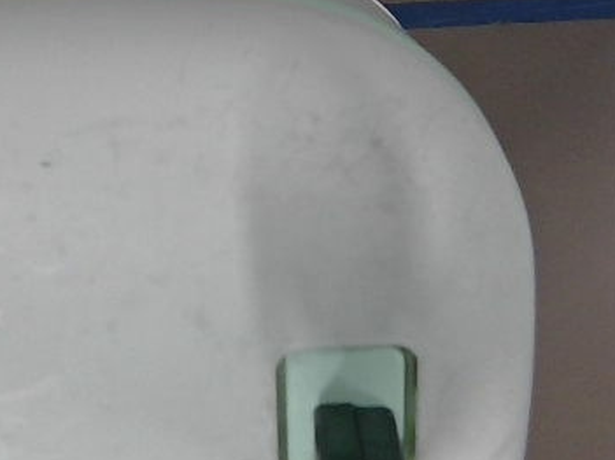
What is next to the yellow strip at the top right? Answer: The strip is blue, beside a brown surface.
Depth of the spot at pixel (46, 35) from the viewer? Answer in a sentence. Answer: The spot at pixel (46, 35) has a depth from the camera of 14 centimetres.
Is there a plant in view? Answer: No, there is no plant in view.
does the camera sit more than 30 centimetres from the spot at pixel (479, 439) Answer: No.
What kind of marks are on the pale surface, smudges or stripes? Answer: Smudges
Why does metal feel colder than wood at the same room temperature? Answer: Metal conducts heat away from your skin faster than wood does.
What depth does the camera see the spot seen at (342, 378) at? Answer in a sentence. Answer: The spot seen at (342, 378) appears at a camera distance of 15 centimetres.
